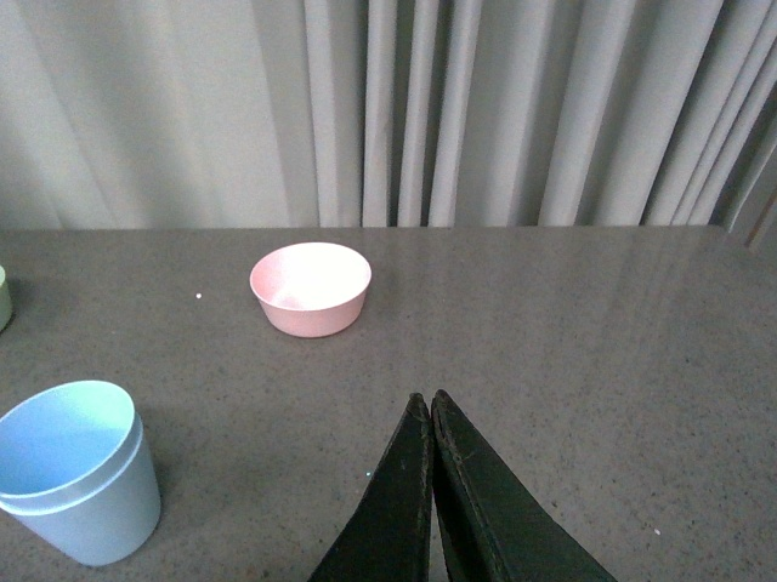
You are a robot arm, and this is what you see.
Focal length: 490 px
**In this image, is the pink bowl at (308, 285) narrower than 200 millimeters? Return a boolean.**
True

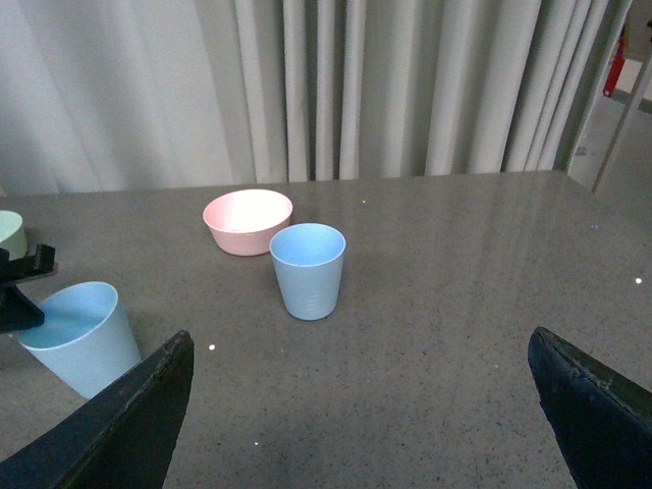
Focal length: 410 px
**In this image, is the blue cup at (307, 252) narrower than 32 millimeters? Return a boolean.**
False

